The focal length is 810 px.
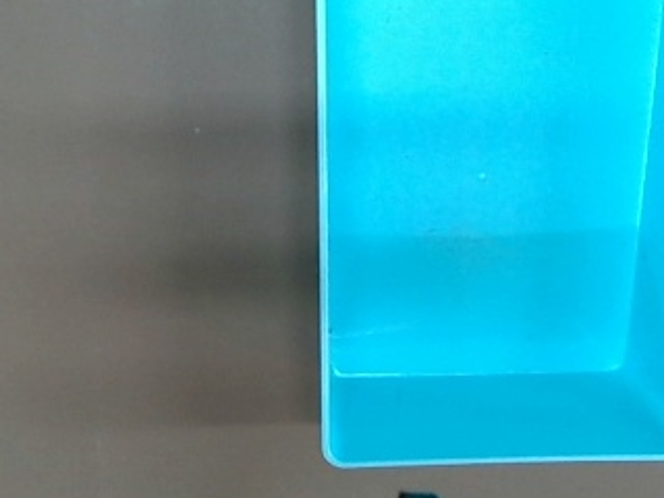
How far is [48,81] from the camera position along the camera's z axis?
523mm

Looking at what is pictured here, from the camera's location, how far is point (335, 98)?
1.784ft

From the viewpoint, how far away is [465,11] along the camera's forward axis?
533mm

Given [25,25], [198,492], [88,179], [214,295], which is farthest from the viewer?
[198,492]

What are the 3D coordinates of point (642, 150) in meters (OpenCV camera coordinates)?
(0.208, -0.068, 0.574)

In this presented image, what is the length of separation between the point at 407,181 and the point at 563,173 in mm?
106

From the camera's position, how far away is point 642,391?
0.593m

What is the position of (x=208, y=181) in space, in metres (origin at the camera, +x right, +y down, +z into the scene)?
(-0.087, -0.047, 0.555)

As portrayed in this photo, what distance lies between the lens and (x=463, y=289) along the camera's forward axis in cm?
59.6

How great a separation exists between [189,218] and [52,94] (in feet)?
0.420

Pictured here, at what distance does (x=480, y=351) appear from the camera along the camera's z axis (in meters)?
0.612

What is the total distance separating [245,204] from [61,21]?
6.95 inches

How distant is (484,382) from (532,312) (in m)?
0.062

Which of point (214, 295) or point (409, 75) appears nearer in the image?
point (409, 75)

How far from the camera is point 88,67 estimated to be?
0.522 meters

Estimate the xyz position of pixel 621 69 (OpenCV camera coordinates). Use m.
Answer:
(0.189, -0.119, 0.555)

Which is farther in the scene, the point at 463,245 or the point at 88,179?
the point at 463,245

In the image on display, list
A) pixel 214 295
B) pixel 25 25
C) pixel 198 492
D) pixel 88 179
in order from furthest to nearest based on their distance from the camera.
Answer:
1. pixel 198 492
2. pixel 214 295
3. pixel 88 179
4. pixel 25 25

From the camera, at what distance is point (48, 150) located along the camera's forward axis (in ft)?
1.763

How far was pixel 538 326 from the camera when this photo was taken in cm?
60.9

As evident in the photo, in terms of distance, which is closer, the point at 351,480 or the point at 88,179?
the point at 88,179

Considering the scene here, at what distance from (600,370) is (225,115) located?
0.334 metres

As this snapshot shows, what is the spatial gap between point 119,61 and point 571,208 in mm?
327
